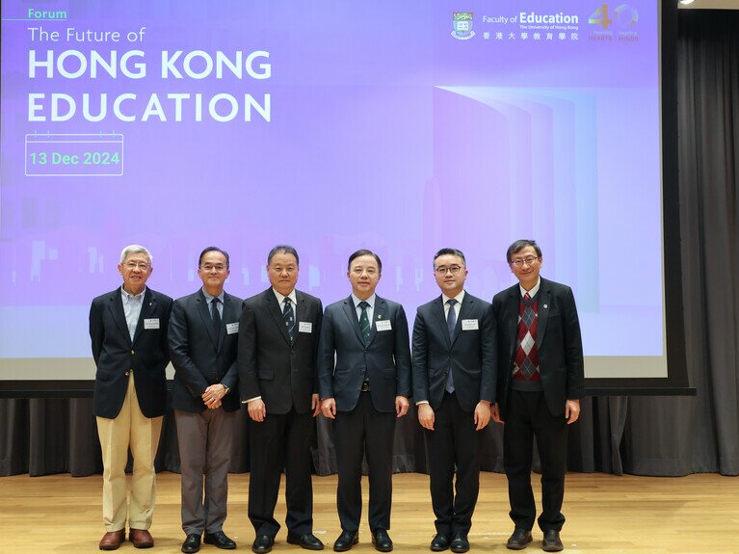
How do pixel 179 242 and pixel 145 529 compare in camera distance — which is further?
pixel 179 242

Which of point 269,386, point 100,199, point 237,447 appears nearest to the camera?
point 269,386

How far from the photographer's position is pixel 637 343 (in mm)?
3968

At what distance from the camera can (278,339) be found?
10.3 ft

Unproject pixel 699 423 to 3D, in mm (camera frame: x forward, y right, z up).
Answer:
(5088, 2435, -1082)

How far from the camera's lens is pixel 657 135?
406 centimetres

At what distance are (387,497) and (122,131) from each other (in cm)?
251

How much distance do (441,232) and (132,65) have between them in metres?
2.03

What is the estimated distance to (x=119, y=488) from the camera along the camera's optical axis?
10.5ft

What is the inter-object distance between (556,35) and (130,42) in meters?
2.49

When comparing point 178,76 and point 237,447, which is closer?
point 178,76

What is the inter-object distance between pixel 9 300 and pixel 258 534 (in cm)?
198

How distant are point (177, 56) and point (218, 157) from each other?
63cm

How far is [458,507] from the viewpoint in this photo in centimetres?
316

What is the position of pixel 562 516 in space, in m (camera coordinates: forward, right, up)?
(3.25, 0.91, -1.13)

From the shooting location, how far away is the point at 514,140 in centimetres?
405

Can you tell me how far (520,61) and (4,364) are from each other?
3.43m

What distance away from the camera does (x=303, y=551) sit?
314cm

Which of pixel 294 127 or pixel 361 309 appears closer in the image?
pixel 361 309

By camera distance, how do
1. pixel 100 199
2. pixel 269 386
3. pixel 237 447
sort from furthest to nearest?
1. pixel 237 447
2. pixel 100 199
3. pixel 269 386

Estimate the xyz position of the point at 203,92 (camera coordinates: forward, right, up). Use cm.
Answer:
(401, -96, 107)

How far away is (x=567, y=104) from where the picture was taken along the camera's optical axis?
407 centimetres

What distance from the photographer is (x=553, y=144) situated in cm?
405
